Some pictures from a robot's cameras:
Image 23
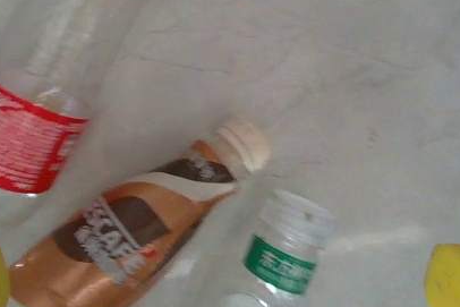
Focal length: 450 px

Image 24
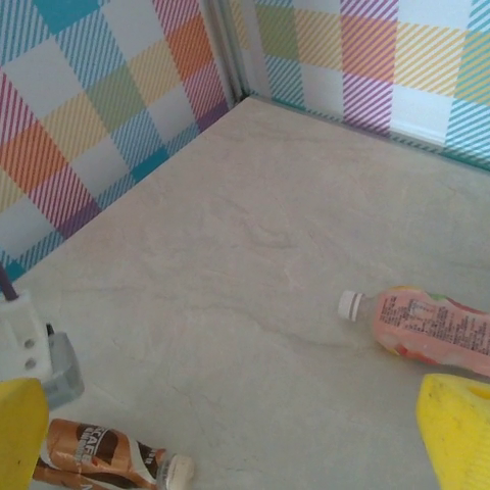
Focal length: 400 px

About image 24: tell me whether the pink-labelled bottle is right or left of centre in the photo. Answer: Right.
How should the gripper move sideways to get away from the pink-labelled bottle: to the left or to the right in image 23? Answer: Right.
